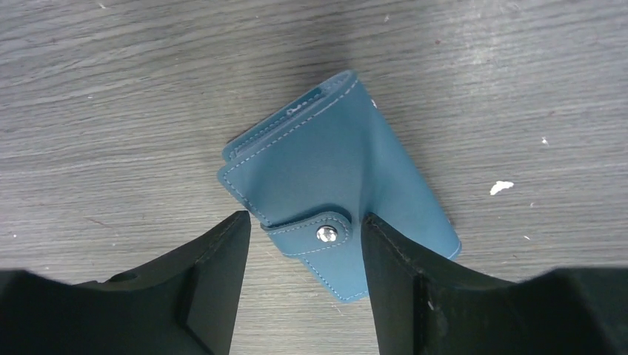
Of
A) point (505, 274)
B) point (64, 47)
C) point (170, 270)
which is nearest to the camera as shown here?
point (170, 270)

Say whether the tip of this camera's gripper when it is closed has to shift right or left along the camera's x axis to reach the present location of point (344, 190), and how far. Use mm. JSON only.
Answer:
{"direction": "right", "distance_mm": 18}

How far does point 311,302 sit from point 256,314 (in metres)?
0.04

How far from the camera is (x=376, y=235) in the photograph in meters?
0.12

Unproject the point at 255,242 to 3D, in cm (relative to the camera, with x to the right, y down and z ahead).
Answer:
(-3.2, 3.6, 18.8)

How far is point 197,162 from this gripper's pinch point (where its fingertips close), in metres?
0.06

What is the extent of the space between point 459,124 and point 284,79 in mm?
79

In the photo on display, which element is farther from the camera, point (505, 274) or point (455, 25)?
point (505, 274)

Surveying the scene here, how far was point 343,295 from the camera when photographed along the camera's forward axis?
174 mm

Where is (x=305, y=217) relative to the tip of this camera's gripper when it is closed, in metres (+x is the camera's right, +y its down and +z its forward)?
(0.001, -0.002, -0.004)

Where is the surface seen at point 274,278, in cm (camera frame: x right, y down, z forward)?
(-2.3, 6.1, 20.2)

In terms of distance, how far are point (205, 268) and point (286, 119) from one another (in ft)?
0.25

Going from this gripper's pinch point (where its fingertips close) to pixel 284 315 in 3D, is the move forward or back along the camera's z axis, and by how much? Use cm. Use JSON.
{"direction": "forward", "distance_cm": 7.2}

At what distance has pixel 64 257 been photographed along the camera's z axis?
0.694ft

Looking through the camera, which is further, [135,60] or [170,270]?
[135,60]

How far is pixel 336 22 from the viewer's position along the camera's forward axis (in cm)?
12.4

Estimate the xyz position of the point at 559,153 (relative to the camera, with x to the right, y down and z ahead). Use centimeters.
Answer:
(11.2, -1.3, 14.3)

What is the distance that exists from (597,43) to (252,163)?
140 mm

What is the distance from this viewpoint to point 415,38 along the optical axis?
125 millimetres

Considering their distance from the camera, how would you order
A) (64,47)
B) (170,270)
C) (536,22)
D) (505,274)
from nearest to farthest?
(170,270) < (536,22) < (64,47) < (505,274)

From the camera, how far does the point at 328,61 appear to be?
13.2cm

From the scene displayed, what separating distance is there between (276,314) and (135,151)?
139 mm

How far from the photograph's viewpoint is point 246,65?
136 millimetres

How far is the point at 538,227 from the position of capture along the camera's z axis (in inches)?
6.45

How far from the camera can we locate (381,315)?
11.0 cm

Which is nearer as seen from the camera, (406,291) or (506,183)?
(406,291)

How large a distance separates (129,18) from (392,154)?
4.81 inches
